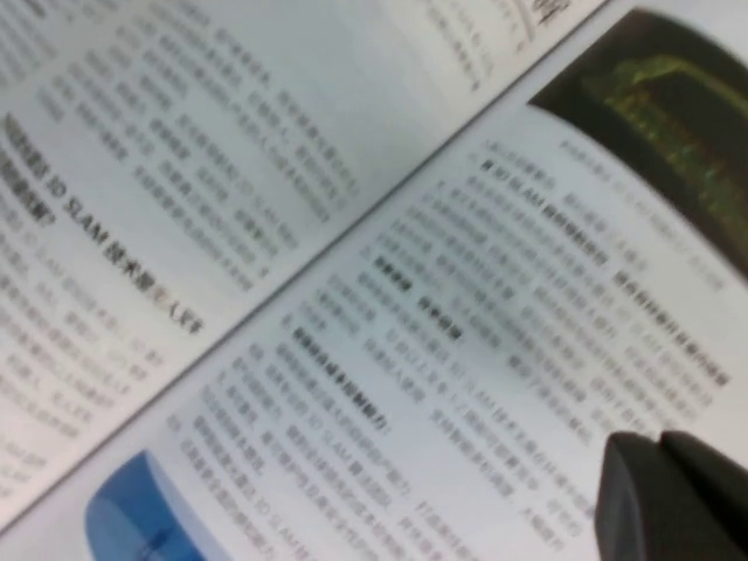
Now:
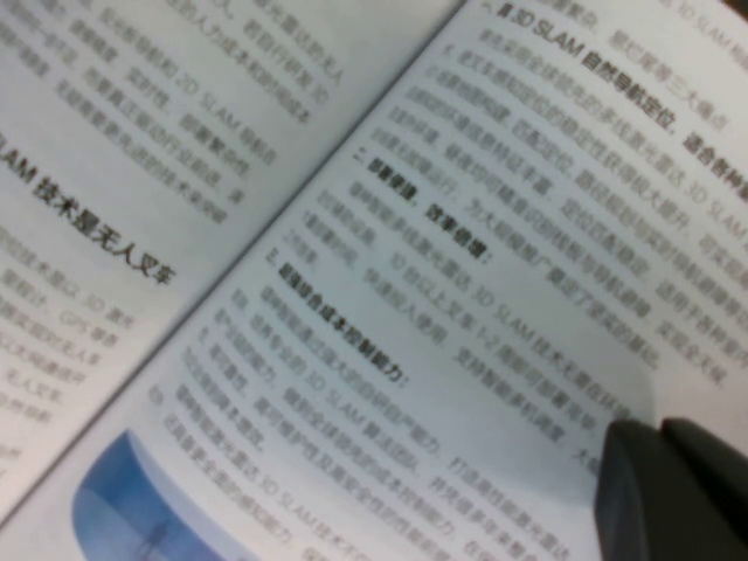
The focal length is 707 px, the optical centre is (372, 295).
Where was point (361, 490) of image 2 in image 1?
[340, 520]
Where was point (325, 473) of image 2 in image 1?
[311, 501]
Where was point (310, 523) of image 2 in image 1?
[292, 544]
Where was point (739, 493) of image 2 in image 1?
on the gripper
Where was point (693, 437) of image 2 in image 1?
on the gripper
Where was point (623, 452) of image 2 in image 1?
on the gripper
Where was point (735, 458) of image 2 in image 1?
on the gripper
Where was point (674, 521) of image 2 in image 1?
on the gripper
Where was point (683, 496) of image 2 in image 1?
on the gripper
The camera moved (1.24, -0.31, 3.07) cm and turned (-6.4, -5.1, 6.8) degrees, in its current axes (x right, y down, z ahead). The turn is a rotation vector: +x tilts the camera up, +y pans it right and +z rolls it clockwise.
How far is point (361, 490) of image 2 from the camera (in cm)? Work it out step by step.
Same point in image 1: (340, 520)
Lens distortion: small
With the camera's turn undone = (340, 520) rotated by (6.4, 5.1, -6.8) degrees = (424, 435)
Disparity in x = 424 - 361 = 63 px
Pixels from centre = 424 - 372 = 52 px
Depth = (focal length × move right - pixels from centre × move ahead) / disparity = (707 × 1.24 - 52 × 3.07) / 63 = (876.68 - 159.64) / 63 = 717.04 / 63 = 11.4 cm
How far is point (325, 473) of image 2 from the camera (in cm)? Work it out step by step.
Same point in image 1: (311, 501)
Lens distortion: small
With the camera's turn undone = (311, 501) rotated by (6.4, 5.1, -6.8) degrees = (394, 419)
Disparity in x = 394 - 325 = 69 px
Pixels from centre = 394 - 372 = 22 px
Depth = (focal length × move right - pixels from centre × move ahead) / disparity = (707 × 1.24 - 22 × 3.07) / 69 = (876.68 - 67.54) / 69 = 809.14 / 69 = 11.7 cm
